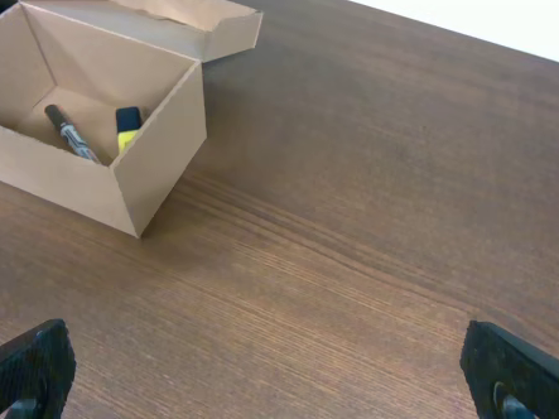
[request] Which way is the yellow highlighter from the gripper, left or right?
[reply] Left, I think.
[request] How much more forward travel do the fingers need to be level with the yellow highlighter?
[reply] 13.6 in in the pointing direction.
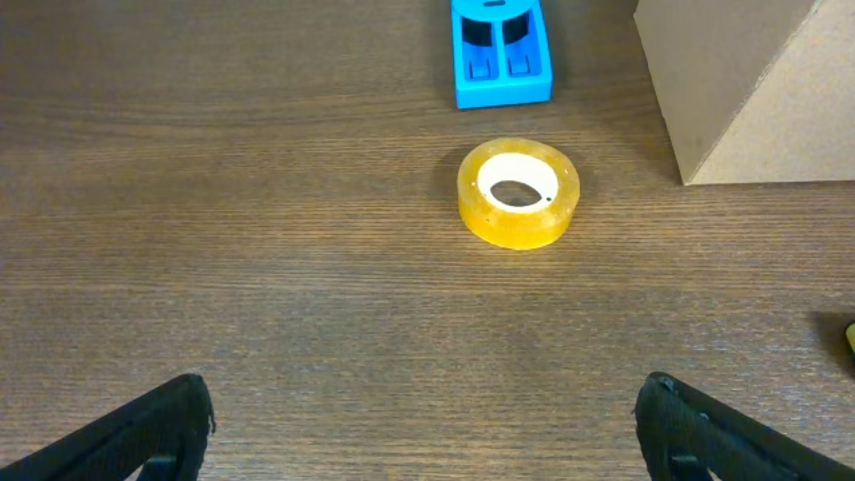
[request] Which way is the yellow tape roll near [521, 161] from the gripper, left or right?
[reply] Right, I think.
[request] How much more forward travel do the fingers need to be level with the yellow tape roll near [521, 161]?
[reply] 5.4 in in the pointing direction.
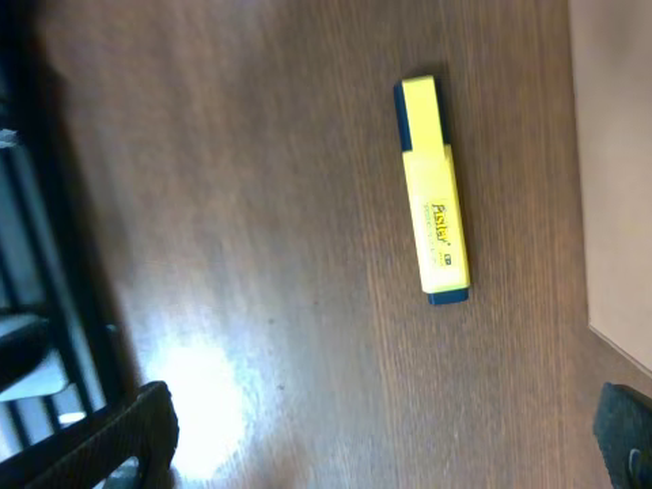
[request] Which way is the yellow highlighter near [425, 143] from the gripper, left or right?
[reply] Right, I think.
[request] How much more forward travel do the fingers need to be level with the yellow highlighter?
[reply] 5.8 in in the pointing direction.
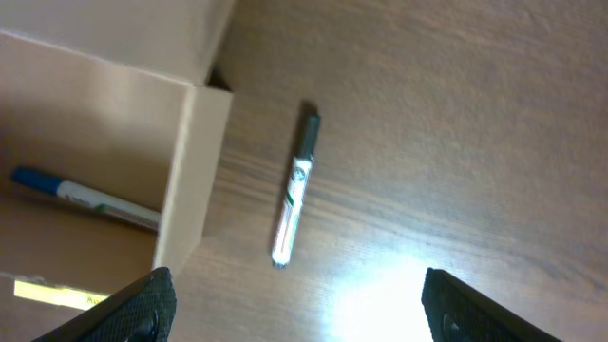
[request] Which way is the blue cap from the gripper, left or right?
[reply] Left, I think.
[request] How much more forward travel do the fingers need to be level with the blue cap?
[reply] 6.0 in in the pointing direction.
